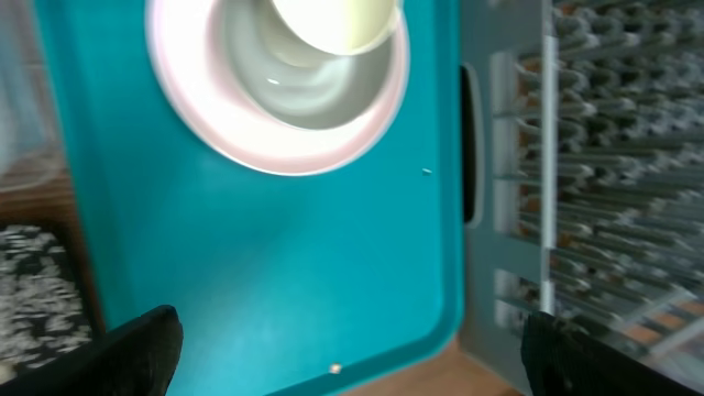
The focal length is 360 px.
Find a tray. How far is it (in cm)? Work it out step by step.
Position in the image: (304, 265)
Edges: (77, 197), (460, 197)
Size in the image = 460 - 77 = 383 px
Real size ≈ 30.4 cm
Distance = focal length × real size / size in the image = 360 × 30.4 / 383 = 28.6 cm
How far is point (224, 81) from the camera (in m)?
0.252
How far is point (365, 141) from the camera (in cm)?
29.0
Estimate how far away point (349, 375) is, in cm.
33.5
